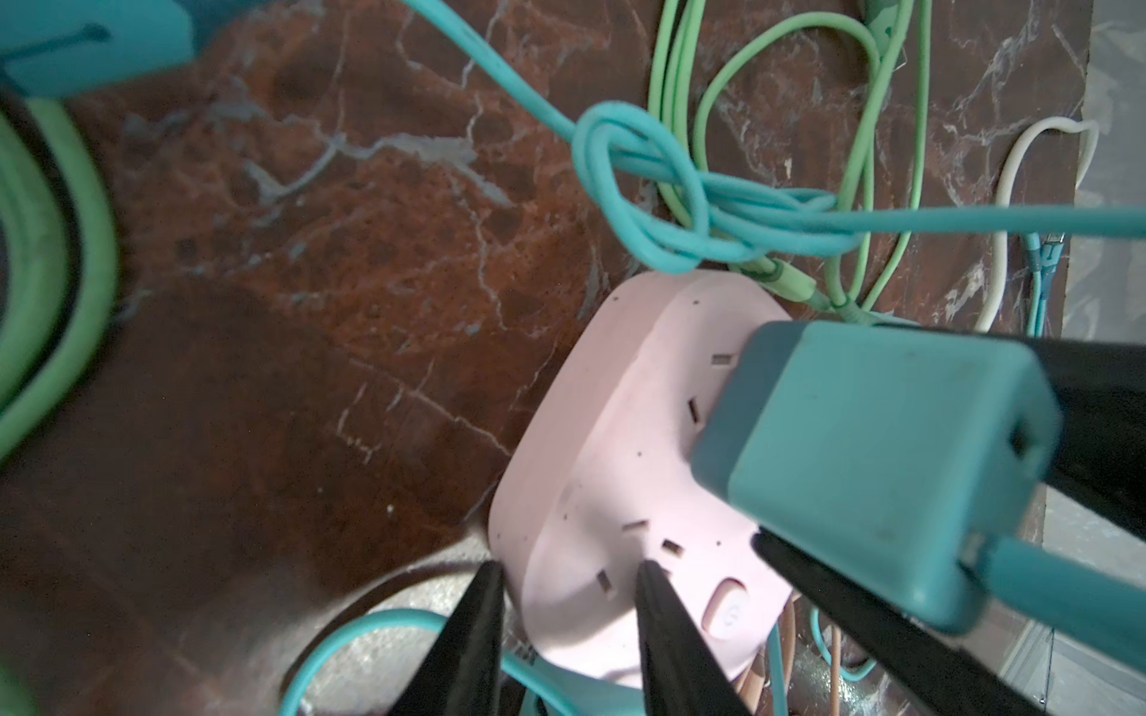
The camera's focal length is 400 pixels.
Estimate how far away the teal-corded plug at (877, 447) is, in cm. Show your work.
True size: about 3.9 cm
Opposite edges: (822, 561), (934, 332)
Size in the image = sqrt((934 - 822)^2 + (561 - 332)^2) = 255 px
Distance from the camera = focal length * true size / size in the image = 400 * 3.9 / 255 = 6.1 cm
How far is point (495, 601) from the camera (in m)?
0.085
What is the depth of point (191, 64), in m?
0.070
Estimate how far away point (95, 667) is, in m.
0.075
